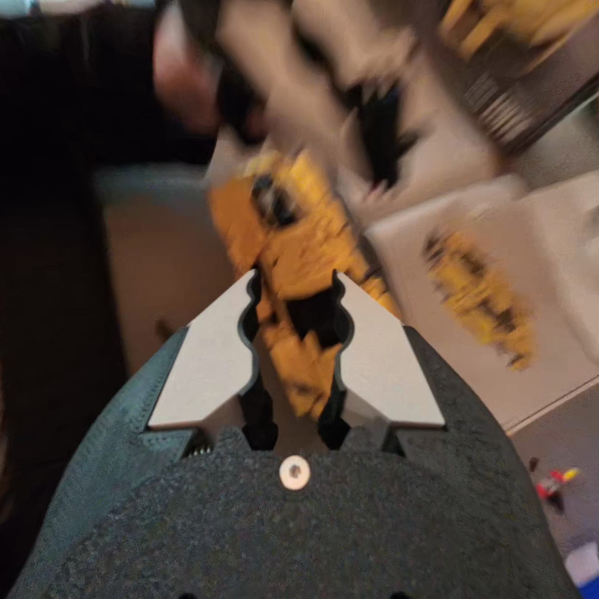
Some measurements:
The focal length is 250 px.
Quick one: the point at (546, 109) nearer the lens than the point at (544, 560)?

no

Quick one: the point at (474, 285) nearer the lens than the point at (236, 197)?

no

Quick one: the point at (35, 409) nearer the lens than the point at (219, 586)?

no

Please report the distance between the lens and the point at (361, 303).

The point at (361, 303) sits about 10.5 cm away.

